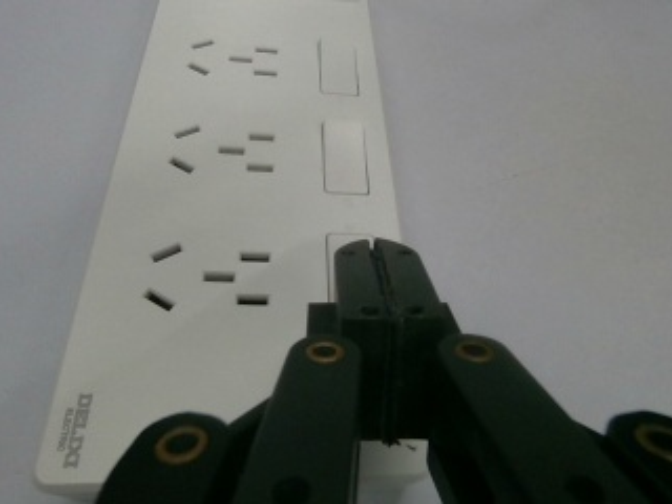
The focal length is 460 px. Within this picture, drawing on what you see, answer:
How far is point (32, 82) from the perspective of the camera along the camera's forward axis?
17.6 centimetres

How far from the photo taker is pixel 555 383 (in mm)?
143

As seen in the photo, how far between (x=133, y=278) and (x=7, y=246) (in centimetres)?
5.8

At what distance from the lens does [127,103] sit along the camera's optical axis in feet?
0.583

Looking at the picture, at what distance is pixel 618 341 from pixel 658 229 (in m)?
0.059

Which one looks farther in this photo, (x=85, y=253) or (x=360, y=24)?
(x=360, y=24)

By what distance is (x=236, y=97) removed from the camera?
153 mm

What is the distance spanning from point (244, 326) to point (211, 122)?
0.071 m

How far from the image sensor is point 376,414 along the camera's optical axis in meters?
0.082

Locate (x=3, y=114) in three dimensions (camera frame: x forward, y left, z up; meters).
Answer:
(0.167, 0.125, 0.052)

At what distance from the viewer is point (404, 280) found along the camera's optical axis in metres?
0.089

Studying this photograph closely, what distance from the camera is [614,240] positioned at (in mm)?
177

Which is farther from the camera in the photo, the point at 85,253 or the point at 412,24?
the point at 412,24

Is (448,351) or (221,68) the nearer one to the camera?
(448,351)

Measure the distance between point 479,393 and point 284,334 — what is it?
6.0 cm

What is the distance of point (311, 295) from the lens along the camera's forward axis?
0.394 ft

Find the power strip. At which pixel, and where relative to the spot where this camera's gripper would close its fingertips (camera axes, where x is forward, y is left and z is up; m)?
(227,211), offset (0.016, 0.038, 0.019)

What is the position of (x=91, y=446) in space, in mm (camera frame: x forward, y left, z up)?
(95, 52, -41)
